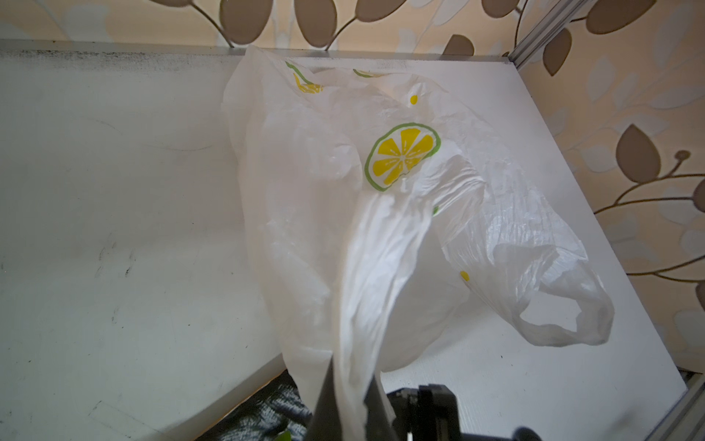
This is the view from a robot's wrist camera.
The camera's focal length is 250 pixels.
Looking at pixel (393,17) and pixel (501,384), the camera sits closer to pixel (501,384).
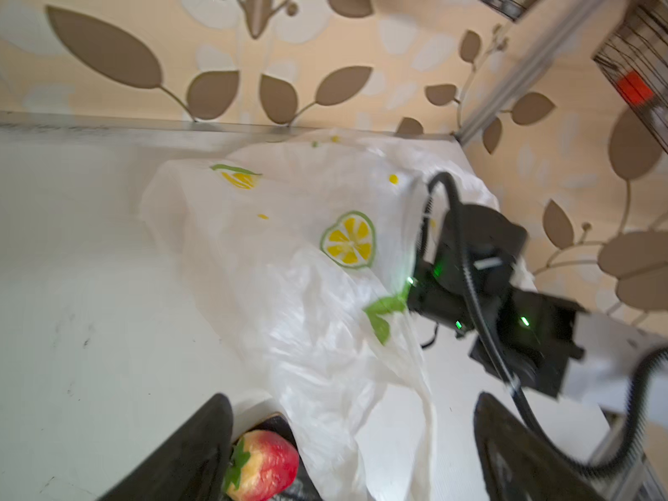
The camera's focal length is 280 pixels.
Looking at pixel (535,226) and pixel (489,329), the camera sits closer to pixel (489,329).
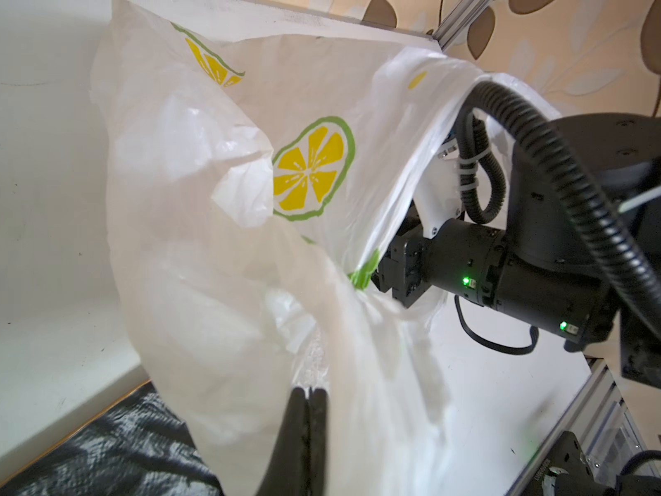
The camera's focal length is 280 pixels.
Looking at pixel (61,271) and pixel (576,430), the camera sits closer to pixel (61,271).
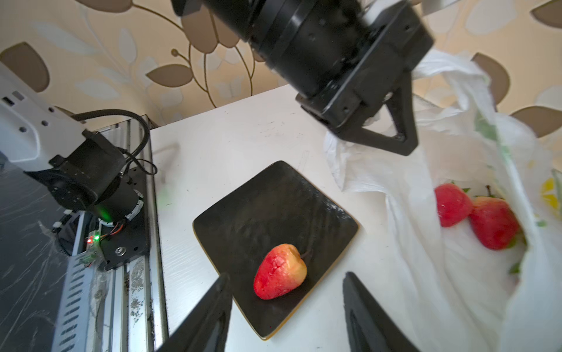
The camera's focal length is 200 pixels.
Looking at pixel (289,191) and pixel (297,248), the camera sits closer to pixel (297,248).
